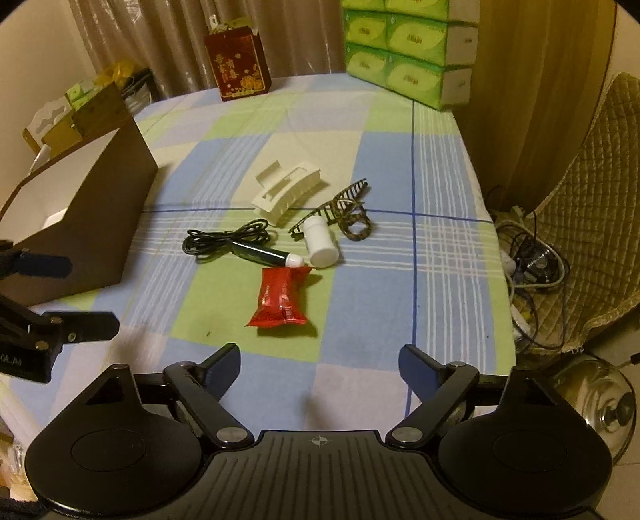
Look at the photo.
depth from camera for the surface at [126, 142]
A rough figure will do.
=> 33 centimetres
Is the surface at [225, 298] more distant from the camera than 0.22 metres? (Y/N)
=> Y
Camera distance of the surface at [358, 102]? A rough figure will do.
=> 47 centimetres
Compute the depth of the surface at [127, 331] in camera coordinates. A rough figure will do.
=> 27 centimetres
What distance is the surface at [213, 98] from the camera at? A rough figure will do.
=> 59 centimetres
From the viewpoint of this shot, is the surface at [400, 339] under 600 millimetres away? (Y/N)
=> Y
